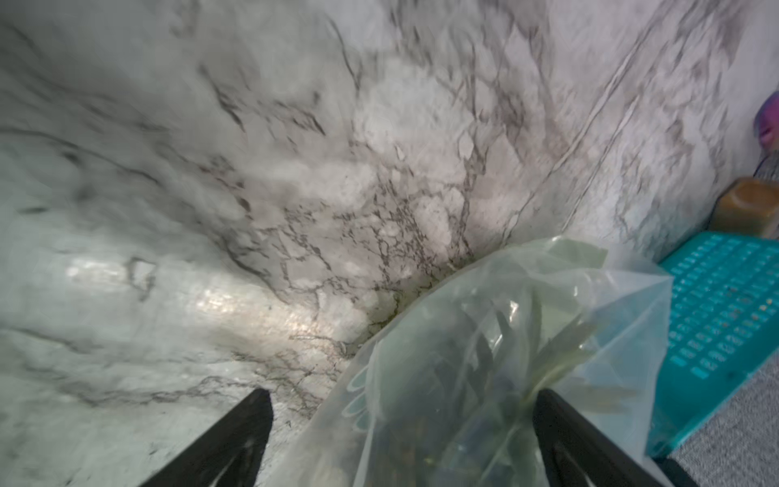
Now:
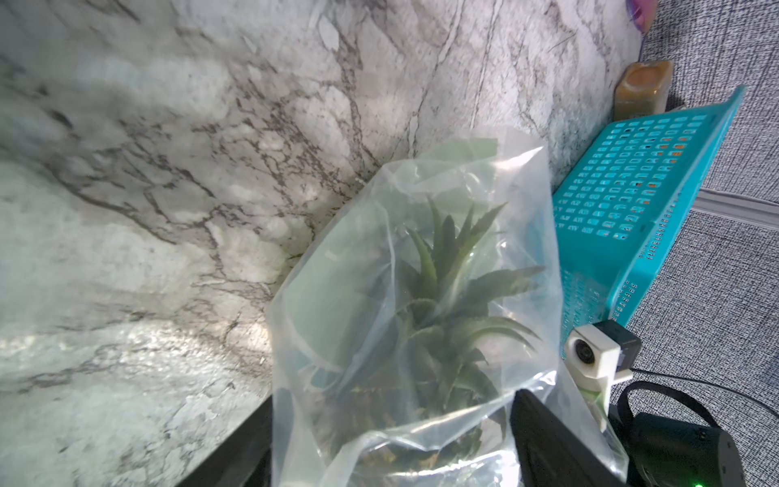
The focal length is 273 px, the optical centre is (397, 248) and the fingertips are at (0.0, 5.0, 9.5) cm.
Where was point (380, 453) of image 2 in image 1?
out of view
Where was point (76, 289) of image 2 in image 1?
[207, 331]
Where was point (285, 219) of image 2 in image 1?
[378, 292]
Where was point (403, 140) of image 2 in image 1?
[499, 234]
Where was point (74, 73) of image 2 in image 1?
[266, 172]
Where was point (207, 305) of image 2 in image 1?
[294, 355]
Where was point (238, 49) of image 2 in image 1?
[390, 156]
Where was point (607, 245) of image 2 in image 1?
[682, 378]
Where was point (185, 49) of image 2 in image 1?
[350, 156]
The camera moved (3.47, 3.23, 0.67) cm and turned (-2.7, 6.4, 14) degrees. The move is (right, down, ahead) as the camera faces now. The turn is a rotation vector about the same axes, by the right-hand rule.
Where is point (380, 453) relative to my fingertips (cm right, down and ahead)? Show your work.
In image 1: out of view, so can't triangulate
Depth by eye: about 11.0 cm
Right of the camera: about -0.7 cm
Down from the camera: about 7.8 cm
Offset = (right, down, depth) - fingertips = (-0.7, 7.8, 11.0) - (0.0, 5.0, 9.5) = (-0.7, 2.8, 1.5) cm
Between the fingers? no
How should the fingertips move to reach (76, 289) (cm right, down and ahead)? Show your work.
In image 1: (207, 331)
Lens distortion: small
With the camera's turn undone = (207, 331) rotated by (2.7, -6.4, -14) degrees = (189, 374)
Shift in x = 189 - 76 = 113 px
Pixels from centre = 189 - 397 = -208 px
Depth = (focal length * move right - pixels from centre * move ahead) / shift = (273 * 3.47 - (-208) * 0.67) / 113 = (947.31 - (-139.36)) / 113 = 1086.67 / 113 = 9.6 cm
Right of the camera: about -11.3 cm
Down from the camera: about 1.3 cm
Offset = (right, down, depth) - fingertips = (-11.3, 1.3, 9.6) - (0.0, 5.0, 9.5) = (-11.3, -3.7, 0.1) cm
Between the fingers? no
